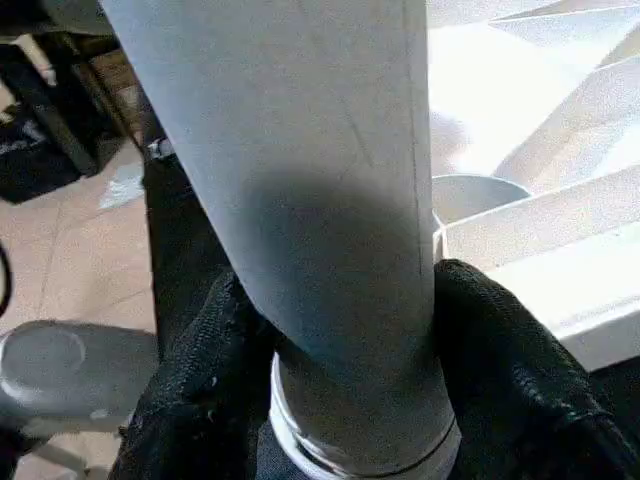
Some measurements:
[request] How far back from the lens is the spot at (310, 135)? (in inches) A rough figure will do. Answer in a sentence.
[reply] The distance between the lens and the spot at (310, 135) is 2 inches.
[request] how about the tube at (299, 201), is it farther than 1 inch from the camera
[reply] Yes.
